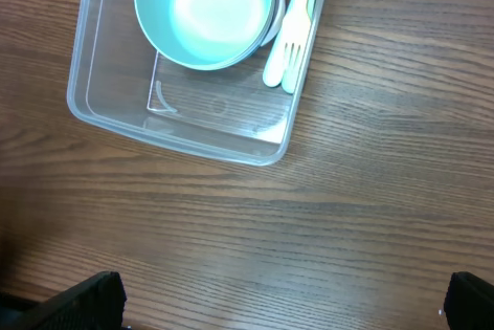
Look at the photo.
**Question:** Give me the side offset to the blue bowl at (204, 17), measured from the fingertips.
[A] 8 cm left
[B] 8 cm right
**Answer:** [A]

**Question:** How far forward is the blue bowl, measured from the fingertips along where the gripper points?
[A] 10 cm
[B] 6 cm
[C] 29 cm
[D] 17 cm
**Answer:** [C]

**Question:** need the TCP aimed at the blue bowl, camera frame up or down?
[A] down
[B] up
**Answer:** [B]

